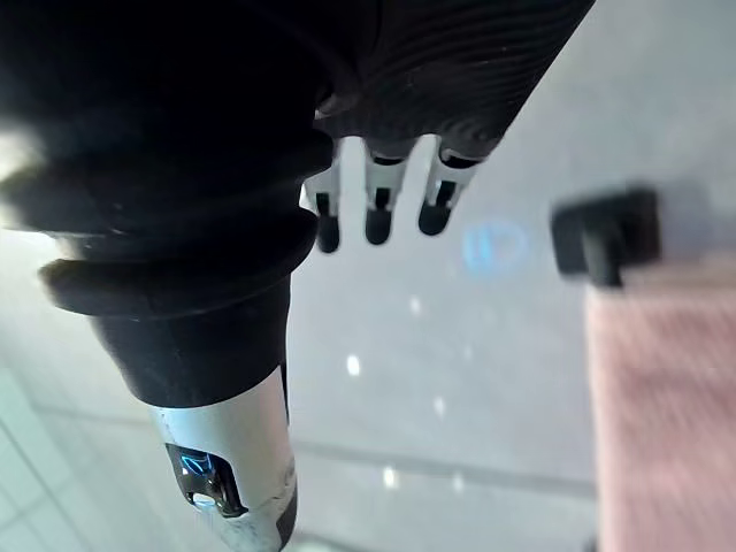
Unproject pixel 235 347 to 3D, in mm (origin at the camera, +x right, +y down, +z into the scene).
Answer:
(-23, 11, 64)

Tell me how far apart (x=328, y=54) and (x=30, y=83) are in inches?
1.56

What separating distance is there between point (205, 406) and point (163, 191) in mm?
42

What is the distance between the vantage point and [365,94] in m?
0.076

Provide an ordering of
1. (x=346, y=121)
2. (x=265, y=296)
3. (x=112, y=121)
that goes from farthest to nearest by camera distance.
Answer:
1. (x=346, y=121)
2. (x=265, y=296)
3. (x=112, y=121)

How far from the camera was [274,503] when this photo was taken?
9.2 centimetres

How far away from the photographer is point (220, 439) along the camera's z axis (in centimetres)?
7.3

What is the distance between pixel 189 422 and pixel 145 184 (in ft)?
0.155

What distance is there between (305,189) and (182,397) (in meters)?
0.095

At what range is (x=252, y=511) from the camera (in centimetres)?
8.8

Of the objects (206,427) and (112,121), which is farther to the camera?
(206,427)

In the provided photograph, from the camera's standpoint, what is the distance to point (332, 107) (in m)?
0.070

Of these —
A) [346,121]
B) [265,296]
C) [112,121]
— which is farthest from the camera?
[346,121]

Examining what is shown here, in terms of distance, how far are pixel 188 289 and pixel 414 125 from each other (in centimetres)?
6.8

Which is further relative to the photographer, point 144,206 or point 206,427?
point 206,427

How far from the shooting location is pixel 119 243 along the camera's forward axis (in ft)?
0.162

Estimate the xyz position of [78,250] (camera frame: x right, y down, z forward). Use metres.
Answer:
(-0.041, -0.006, 0.050)

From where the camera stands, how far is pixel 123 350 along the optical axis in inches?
2.37

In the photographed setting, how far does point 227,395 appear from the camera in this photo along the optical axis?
2.70 inches

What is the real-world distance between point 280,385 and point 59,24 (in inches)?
2.78

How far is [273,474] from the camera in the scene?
88 mm

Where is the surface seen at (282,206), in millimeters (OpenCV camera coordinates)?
(-13, -14, 61)
